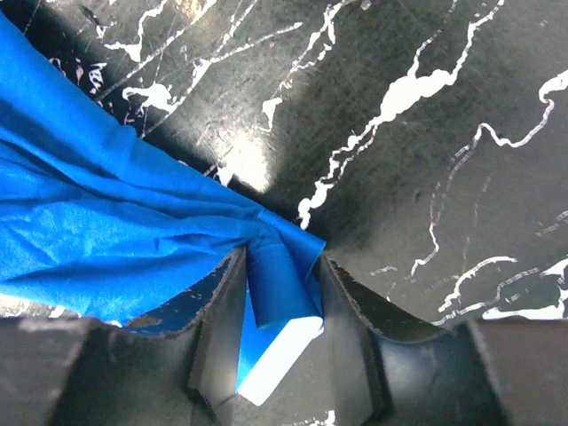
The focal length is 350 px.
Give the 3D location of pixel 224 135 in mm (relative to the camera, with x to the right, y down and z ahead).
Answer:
(-26, -34, 144)

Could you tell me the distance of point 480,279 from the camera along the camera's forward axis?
0.510 ft

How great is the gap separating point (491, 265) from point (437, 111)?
73 mm

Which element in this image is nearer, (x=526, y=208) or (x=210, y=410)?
(x=210, y=410)

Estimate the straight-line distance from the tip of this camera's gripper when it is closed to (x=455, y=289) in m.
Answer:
0.08

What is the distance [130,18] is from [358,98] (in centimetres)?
9.2

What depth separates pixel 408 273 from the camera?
0.520 feet

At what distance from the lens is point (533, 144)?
0.13 meters

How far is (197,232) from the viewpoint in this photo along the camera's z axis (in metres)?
0.14

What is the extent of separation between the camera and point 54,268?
5.81 inches

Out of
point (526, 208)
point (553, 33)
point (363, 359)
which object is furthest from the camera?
point (526, 208)

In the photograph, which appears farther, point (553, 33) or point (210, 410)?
point (553, 33)

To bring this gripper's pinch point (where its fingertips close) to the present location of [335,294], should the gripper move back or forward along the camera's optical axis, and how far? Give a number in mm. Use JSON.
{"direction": "back", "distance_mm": 53}

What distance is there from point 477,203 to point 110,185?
0.486 feet

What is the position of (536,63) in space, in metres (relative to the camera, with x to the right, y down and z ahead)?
(0.088, -0.054, 0.121)

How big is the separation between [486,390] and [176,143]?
0.467 feet

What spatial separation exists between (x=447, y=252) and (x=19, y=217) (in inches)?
6.94

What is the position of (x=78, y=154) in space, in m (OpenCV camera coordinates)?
(-0.080, -0.024, 0.132)

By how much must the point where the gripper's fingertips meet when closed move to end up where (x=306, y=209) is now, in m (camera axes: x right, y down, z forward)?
(0.010, -0.023, 0.003)

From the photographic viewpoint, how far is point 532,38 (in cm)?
11.8

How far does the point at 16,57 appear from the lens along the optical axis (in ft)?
0.39

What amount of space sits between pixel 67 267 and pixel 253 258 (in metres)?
0.08

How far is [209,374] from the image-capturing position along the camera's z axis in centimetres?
6.3

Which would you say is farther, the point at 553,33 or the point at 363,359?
the point at 553,33

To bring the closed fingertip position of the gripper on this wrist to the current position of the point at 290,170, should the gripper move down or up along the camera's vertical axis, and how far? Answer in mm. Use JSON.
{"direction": "up", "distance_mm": 39}

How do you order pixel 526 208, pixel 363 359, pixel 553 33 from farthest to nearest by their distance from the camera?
1. pixel 526 208
2. pixel 553 33
3. pixel 363 359

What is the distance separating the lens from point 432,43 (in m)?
0.12
